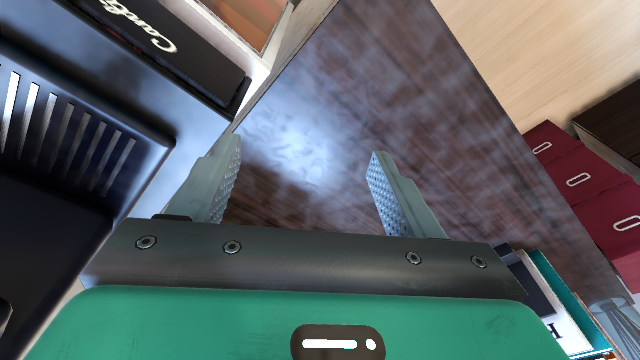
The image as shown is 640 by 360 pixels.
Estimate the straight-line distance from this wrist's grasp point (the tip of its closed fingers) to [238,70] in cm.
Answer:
17.0

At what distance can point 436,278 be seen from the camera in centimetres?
7.2

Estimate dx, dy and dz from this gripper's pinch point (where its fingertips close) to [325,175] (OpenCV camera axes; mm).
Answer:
(18, 6, 325)

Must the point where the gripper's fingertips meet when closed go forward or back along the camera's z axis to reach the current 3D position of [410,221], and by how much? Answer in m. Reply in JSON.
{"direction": "back", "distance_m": 0.052}

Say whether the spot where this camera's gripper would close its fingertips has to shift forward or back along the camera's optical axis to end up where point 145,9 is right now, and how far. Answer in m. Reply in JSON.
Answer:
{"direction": "forward", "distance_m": 0.061}

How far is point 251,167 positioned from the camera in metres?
0.475

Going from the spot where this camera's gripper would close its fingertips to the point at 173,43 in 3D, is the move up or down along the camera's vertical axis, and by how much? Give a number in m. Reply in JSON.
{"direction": "up", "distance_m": 0.100}

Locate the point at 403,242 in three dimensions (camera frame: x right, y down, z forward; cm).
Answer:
(2.5, 1.9, 8.2)

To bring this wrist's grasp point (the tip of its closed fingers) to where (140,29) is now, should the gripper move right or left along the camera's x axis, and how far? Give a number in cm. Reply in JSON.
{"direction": "left", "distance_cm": 12.9}

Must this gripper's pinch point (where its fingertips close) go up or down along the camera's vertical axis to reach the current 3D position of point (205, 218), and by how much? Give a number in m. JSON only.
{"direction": "down", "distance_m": 0.028}

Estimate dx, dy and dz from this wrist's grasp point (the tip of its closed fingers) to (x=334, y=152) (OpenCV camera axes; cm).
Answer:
(3.3, -3.2, 29.3)

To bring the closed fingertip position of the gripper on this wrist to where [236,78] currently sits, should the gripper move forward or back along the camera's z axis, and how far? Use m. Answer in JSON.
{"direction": "forward", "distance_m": 0.102}

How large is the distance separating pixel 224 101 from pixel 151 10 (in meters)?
0.101

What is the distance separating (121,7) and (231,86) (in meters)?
0.093

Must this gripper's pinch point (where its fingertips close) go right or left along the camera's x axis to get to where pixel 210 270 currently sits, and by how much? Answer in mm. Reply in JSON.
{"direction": "left", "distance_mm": 18}

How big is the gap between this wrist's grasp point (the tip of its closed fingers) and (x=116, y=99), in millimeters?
170

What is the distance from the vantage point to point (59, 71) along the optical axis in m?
0.192

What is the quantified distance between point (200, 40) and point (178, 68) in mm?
69

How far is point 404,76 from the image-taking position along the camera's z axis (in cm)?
37.5

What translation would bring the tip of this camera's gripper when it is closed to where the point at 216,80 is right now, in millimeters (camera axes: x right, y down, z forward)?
(-84, -74, 74)
